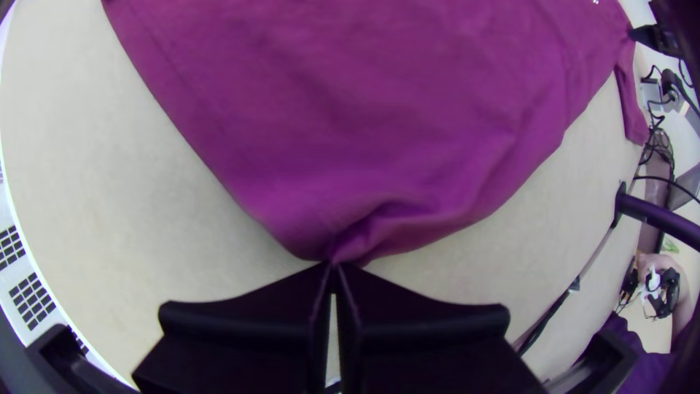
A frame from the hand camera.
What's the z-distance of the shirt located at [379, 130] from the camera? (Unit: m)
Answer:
0.112 metres
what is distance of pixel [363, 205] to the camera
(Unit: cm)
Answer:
11.2 centimetres
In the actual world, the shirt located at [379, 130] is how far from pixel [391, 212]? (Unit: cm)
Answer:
3.8 centimetres
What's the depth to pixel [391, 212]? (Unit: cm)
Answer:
11.5 centimetres
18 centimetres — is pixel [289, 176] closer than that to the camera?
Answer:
yes
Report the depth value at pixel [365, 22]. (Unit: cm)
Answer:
9.8 centimetres
